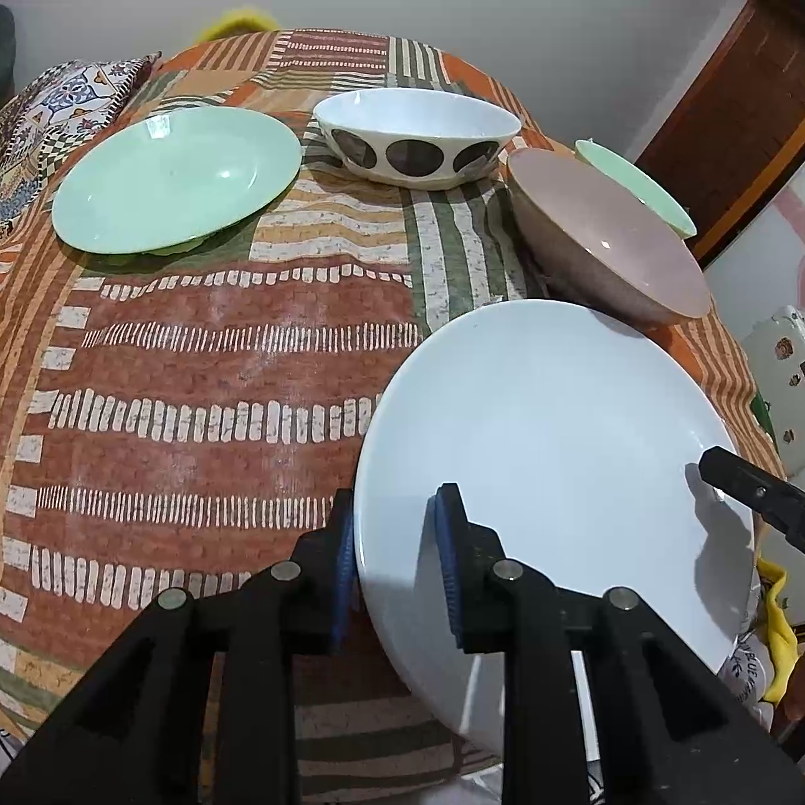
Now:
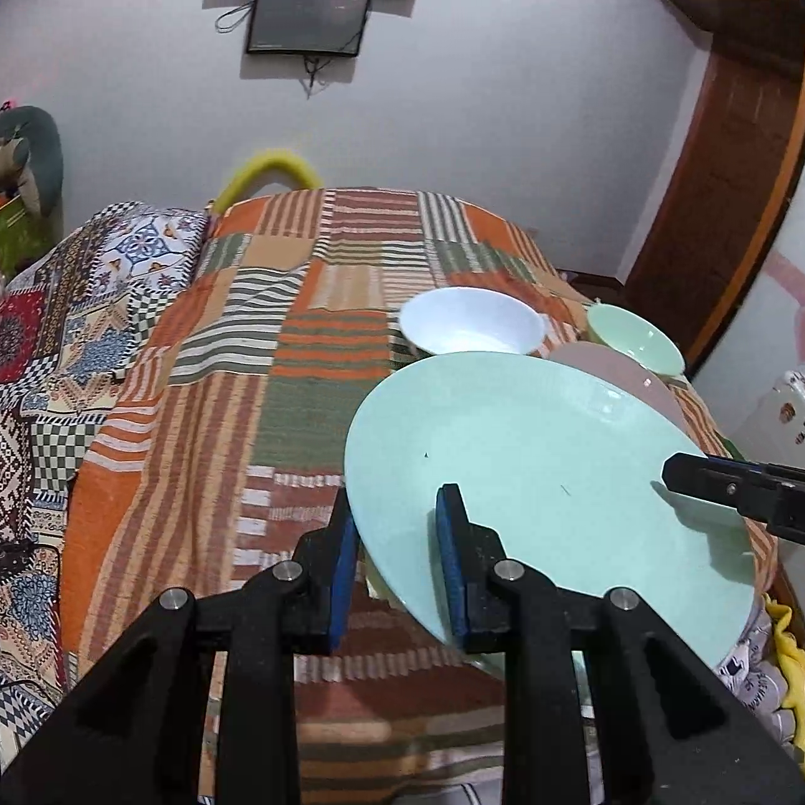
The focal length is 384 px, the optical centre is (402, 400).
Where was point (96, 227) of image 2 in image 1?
[31, 91]
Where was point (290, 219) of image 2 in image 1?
[235, 56]
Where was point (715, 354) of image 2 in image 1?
[710, 270]
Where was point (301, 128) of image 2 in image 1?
out of view
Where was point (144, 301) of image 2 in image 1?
[57, 146]
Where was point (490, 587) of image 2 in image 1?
on the gripper
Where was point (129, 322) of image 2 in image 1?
[39, 169]
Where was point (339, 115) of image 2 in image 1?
out of view
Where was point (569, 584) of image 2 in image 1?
[541, 470]
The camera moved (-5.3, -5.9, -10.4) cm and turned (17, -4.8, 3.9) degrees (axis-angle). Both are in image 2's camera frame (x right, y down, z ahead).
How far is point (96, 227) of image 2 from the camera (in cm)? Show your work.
Same point in image 1: (31, 91)
Lens distortion: too large to triangulate
Depth by eye ≈ 54.6 cm
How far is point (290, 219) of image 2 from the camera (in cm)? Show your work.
Same point in image 1: (235, 56)
Lens distortion: too large to triangulate
Depth by eye ≈ 66.7 cm
